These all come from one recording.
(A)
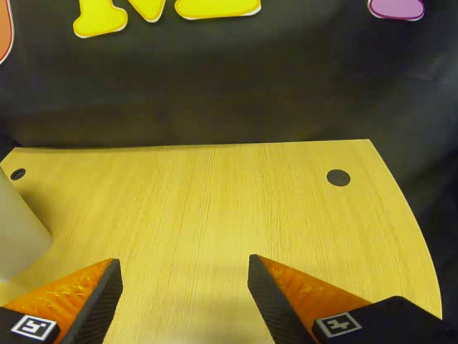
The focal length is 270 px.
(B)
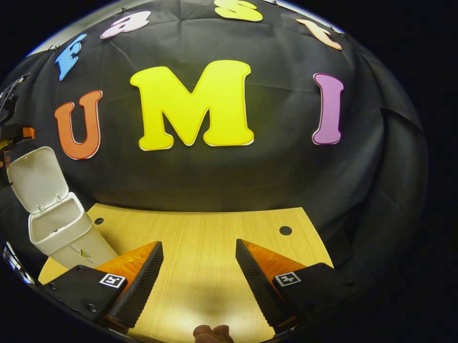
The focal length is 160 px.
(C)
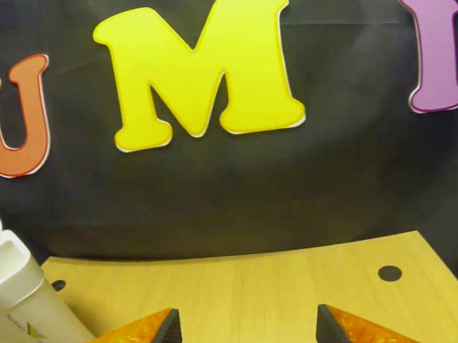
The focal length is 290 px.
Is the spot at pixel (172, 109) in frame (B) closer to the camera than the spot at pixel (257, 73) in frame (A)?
yes
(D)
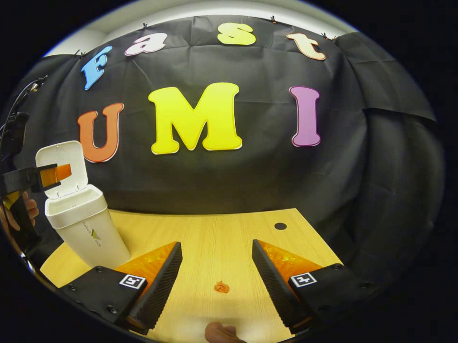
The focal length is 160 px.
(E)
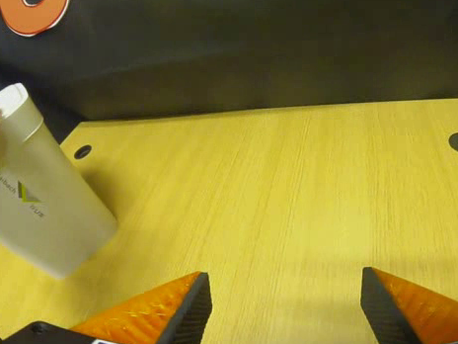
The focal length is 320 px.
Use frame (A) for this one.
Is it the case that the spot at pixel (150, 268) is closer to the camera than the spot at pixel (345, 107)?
yes
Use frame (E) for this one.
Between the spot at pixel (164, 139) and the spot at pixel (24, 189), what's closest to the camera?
the spot at pixel (24, 189)
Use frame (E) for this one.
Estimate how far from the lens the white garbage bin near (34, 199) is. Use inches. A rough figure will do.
16 inches
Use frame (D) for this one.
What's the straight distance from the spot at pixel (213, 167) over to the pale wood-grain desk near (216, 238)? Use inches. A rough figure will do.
13 inches
